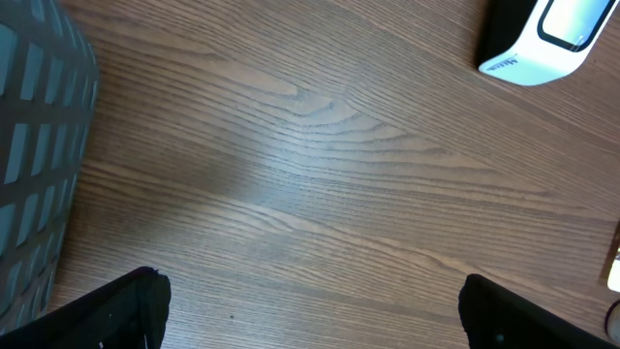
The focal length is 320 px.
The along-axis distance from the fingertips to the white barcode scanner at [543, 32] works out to 259 mm.
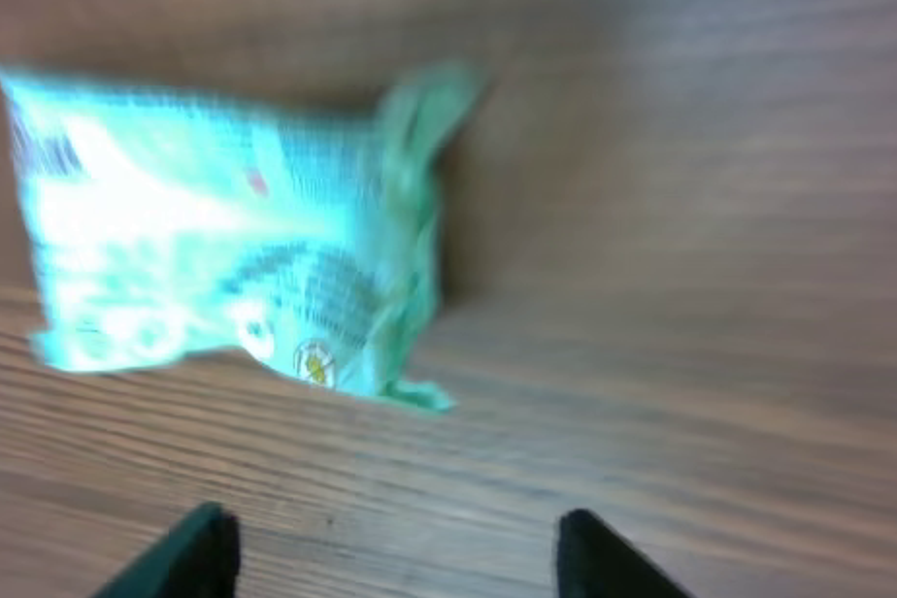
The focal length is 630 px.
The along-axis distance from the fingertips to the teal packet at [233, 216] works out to 67 mm.
